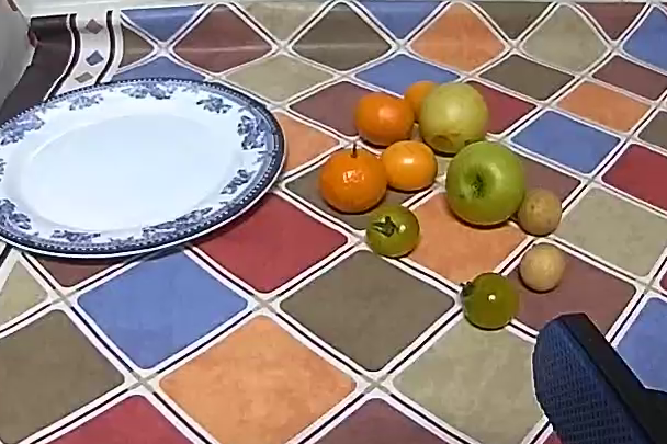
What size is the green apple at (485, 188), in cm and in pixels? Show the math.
Actual size ≈ 4.9 cm
Opposite edges: (485, 141), (485, 226)
Size in pixels = 226 − 141 = 85 px
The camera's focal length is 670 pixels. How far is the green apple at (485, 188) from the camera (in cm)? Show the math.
Depth = focal length × actual size / size in pixels = 670 × 4.9 / 85 = 38.6 cm
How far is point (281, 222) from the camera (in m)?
0.404
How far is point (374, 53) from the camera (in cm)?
60.5
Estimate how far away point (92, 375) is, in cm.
30.5
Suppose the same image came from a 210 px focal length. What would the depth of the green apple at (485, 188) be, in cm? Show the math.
Depth = focal length × actual size / size in pixels = 210 × 4.9 / 85 = 12.1 cm
